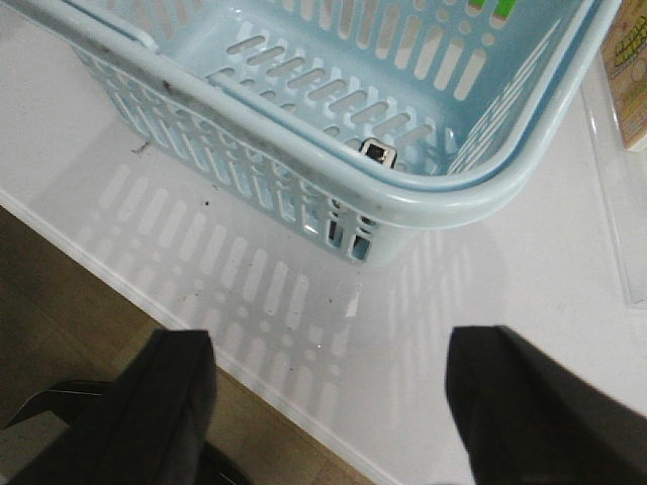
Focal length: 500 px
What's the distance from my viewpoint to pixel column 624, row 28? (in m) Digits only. 0.441
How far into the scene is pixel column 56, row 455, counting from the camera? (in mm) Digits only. 74
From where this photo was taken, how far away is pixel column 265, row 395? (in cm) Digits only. 35.0
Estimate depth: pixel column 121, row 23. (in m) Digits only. 0.232
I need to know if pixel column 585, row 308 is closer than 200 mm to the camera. no
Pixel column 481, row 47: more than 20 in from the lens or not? no
